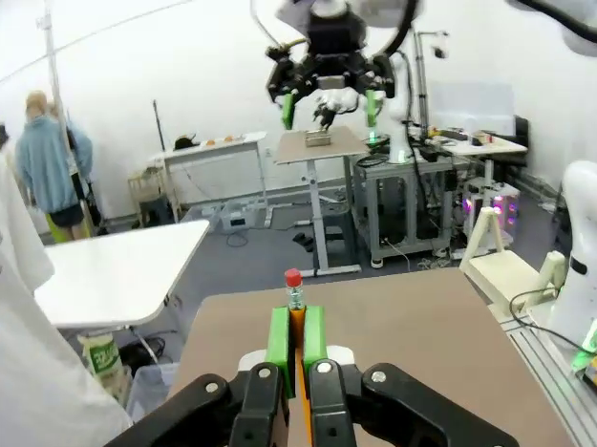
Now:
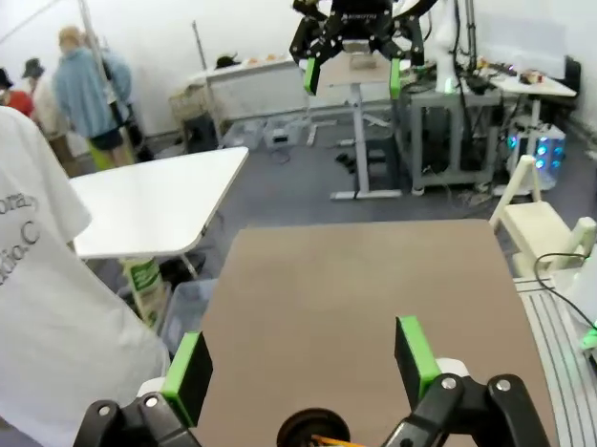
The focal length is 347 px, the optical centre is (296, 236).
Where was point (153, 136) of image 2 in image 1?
[111, 219]
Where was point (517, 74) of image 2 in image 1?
[468, 137]
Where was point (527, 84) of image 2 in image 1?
[479, 145]
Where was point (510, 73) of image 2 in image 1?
[461, 137]
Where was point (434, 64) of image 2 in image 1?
[386, 138]
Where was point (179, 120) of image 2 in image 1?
[137, 203]
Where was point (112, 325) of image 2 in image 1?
[74, 384]
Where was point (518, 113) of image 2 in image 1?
[470, 177]
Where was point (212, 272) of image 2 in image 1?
[173, 357]
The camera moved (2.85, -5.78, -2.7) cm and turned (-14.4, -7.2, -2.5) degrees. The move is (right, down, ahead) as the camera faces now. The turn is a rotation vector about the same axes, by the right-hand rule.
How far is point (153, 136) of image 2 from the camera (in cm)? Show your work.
In image 1: (111, 219)
Lens distortion: too large to triangulate
Depth by eye ≈ 451.9 cm
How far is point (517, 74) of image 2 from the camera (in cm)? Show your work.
In image 1: (468, 137)
Lens distortion: too large to triangulate
Depth by eye ≈ 206.0 cm
